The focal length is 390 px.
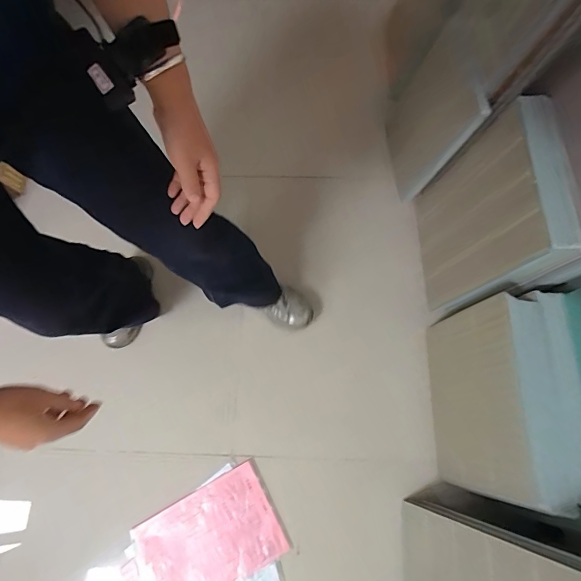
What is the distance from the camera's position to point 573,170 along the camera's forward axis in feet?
2.266

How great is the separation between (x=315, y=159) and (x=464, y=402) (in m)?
1.499

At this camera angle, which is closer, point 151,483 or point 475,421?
point 475,421

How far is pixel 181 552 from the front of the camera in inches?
34.80

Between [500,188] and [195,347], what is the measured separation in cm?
82.4

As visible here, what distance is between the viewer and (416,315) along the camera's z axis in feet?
3.487

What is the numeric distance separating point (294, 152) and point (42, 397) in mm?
1907

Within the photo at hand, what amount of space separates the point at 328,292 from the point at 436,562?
2.615 feet

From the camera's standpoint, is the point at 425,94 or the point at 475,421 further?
the point at 425,94

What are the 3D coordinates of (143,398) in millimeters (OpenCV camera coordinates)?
(-386, 284, 1018)

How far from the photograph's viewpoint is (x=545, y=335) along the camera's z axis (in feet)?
2.312

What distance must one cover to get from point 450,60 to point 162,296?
0.934 meters

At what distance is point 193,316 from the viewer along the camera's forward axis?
3.526 feet

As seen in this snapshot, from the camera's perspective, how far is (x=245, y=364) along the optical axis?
3.373 feet

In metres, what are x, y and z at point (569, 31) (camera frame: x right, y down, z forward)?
(0.486, -0.452, 0.677)

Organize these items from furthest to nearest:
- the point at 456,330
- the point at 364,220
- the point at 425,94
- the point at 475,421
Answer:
the point at 364,220 > the point at 425,94 > the point at 456,330 > the point at 475,421

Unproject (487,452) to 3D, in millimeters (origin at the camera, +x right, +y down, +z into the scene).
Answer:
(386, 316, 759)

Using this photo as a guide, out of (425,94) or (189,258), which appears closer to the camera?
(189,258)

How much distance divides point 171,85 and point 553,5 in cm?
68.9

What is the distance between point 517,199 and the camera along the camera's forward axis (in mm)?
763

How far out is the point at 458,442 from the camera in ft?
2.791

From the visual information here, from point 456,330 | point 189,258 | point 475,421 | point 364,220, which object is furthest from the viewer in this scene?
point 364,220

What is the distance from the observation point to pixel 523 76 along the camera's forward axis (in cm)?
75.9
